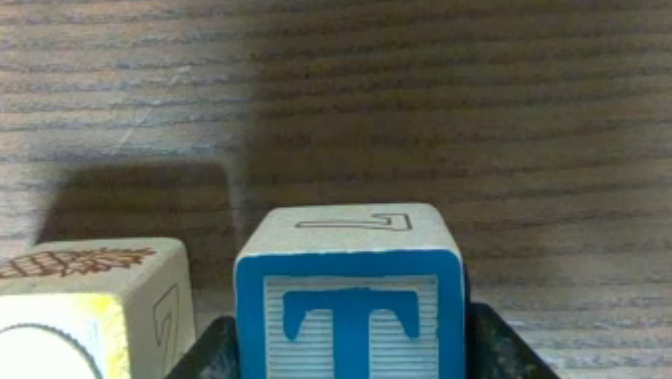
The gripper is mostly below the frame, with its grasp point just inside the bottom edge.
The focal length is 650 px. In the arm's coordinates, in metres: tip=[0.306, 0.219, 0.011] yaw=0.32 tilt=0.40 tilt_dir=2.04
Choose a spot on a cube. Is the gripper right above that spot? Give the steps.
Cube: pixel (347, 268)
Spot straight below the gripper: (337, 372)
Error right in the image ~ 0.002 m
Error up in the image ~ 0.018 m
Image right, in the arm's axes = (cos(yaw), sin(yaw)) = (cos(0.32), sin(0.32)) = (0.949, 0.315)
Image up, in the arm's axes = (-sin(yaw), cos(yaw)) = (-0.315, 0.949)
Move = error right * image right + error up * image up = 0.002 * (0.949, 0.315) + 0.018 * (-0.315, 0.949) = (-0.004, 0.018) m
New position = tip + move = (0.306, 0.219) + (-0.004, 0.018) = (0.302, 0.237) m
Length of the move = sqrt((-0.004)**2 + 0.018**2) = 0.018 m
Lined up (within 0.02 m)? 0.018 < 0.02, so yes
